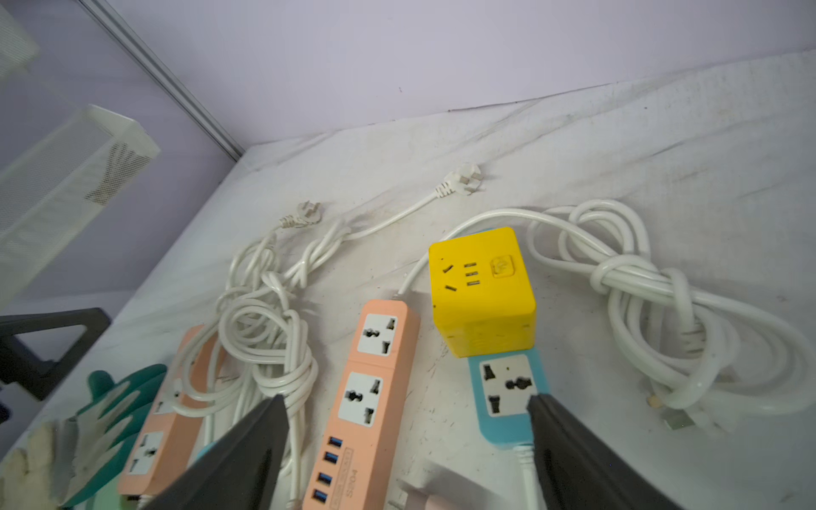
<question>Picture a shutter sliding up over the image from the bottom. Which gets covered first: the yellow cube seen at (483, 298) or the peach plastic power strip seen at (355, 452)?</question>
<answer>The peach plastic power strip.</answer>
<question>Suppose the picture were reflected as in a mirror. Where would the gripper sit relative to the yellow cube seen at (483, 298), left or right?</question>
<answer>Right.</answer>
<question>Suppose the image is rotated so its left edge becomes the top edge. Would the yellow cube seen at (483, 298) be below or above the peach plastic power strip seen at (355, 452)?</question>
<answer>Below.</answer>
